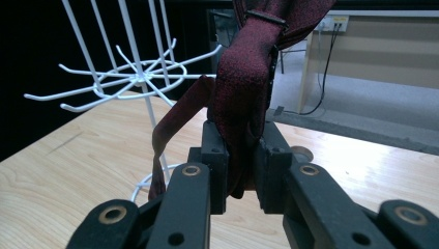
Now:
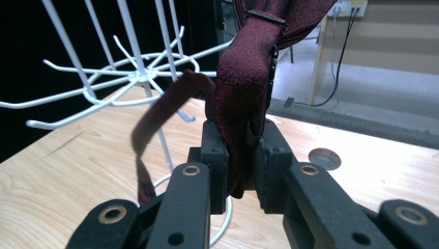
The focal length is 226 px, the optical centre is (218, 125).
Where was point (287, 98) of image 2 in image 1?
[277, 106]
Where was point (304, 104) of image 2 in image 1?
[293, 112]
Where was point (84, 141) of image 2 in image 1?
[83, 140]
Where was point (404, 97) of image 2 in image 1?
[386, 106]
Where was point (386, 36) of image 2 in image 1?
[367, 50]
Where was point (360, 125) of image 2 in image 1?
[346, 132]
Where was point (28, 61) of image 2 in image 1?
[29, 67]
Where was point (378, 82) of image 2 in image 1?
[363, 92]
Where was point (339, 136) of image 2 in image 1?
[313, 135]
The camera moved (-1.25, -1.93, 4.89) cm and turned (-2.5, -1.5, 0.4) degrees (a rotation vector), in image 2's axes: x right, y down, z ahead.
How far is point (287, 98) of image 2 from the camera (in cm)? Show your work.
In image 1: (277, 106)
Lens distortion: small
Corrected for the turn = (277, 106) rotated by (2.5, 1.5, -0.4) degrees = (283, 95)
Shift in x = 283 - 287 = -4 px, too small to triangulate
Depth by eye ≈ 166.1 cm
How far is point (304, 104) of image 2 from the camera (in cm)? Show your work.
In image 1: (293, 112)
Lens distortion: small
Corrected for the turn = (293, 112) rotated by (2.5, 1.5, -0.4) degrees = (300, 101)
Shift in x = 300 - 304 = -4 px, too small to triangulate
Depth by eye ≈ 156.5 cm
